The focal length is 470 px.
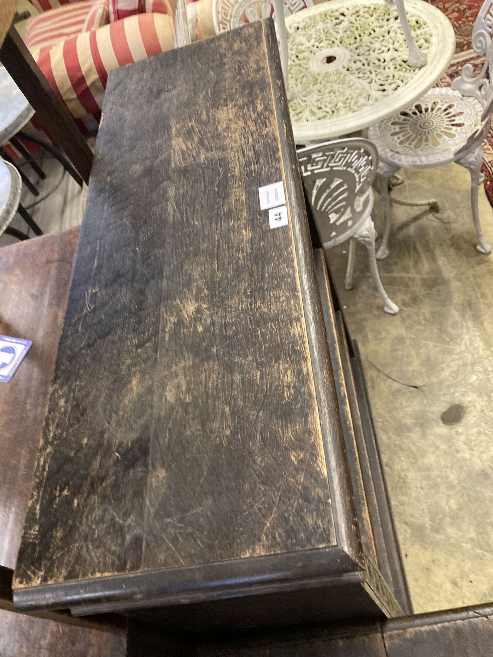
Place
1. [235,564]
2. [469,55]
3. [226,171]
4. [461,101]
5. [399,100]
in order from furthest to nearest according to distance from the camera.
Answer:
1. [469,55]
2. [461,101]
3. [399,100]
4. [226,171]
5. [235,564]

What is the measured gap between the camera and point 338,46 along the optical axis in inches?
69.6

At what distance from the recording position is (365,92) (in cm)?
159

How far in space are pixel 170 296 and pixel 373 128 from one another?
151 cm

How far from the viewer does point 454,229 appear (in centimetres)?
199

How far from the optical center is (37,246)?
1162 millimetres

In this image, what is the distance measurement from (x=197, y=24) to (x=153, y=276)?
7.41ft

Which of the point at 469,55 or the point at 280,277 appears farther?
the point at 469,55

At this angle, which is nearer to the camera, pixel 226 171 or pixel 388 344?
pixel 226 171

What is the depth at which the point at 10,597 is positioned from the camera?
0.60 metres

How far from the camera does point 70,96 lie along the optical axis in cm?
262

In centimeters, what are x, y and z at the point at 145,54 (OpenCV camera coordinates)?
(-54, -147, 250)

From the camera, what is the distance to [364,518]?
93 centimetres

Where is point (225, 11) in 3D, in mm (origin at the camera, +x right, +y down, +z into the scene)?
(-85, -1308, 1920)

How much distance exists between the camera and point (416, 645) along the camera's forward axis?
811 millimetres

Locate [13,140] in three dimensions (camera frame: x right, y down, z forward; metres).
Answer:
(-1.41, -1.14, 2.82)

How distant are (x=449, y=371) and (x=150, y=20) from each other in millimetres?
2343

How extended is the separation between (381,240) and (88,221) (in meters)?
1.51

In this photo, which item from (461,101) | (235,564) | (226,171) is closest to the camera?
(235,564)

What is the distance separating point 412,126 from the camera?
5.93ft

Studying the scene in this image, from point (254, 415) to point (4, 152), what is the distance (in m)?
3.19

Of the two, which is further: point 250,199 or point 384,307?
point 384,307

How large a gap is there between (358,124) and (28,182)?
2188 millimetres
